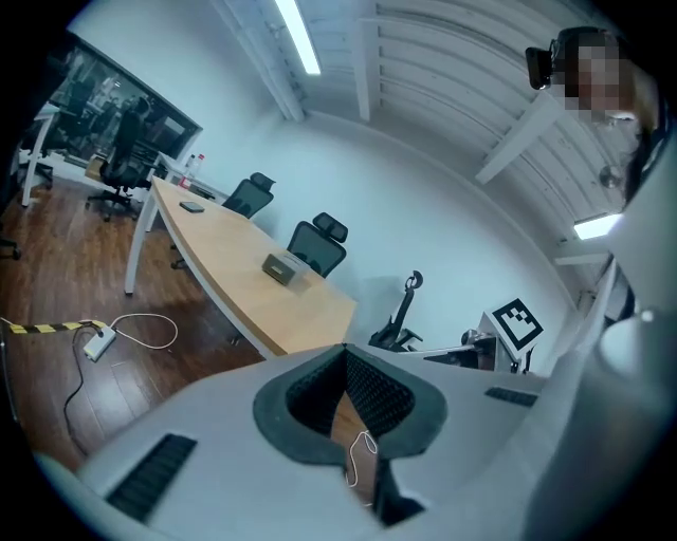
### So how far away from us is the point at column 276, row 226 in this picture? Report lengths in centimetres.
Around 198.5 cm.

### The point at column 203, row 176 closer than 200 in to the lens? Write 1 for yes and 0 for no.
1

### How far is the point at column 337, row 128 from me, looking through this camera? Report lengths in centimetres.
Around 193.0 cm.

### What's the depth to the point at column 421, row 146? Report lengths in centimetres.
Around 165.1 cm.

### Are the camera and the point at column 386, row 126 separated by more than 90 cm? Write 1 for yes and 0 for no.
1

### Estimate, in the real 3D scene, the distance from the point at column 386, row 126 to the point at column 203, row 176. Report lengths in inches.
Around 111.7 in.

